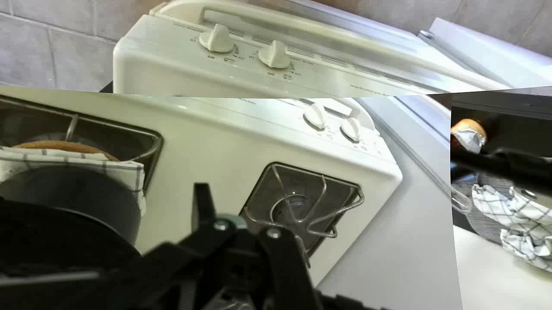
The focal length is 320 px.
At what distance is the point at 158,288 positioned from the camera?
0.078 metres

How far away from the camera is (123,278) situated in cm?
8.1

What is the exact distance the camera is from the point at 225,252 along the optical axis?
0.331ft

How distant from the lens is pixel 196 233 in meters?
0.109

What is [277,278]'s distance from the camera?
0.079 m

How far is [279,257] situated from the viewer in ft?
0.285

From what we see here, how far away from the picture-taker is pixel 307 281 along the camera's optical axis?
0.079 metres

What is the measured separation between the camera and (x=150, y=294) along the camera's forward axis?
7.6 centimetres

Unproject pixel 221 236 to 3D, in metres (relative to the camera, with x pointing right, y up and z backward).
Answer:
(-0.019, -0.027, -0.105)

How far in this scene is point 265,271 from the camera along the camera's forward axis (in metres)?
0.094
